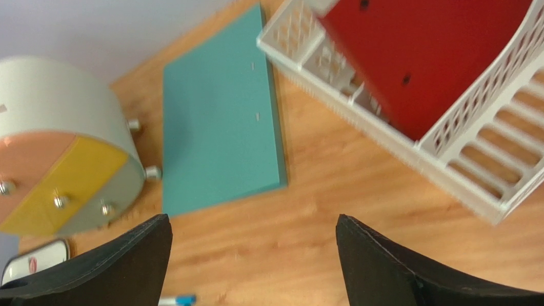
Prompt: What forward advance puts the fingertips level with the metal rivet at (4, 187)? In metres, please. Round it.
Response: 0.18 m

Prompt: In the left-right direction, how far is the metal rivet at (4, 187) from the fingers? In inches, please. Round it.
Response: 13 in to the left

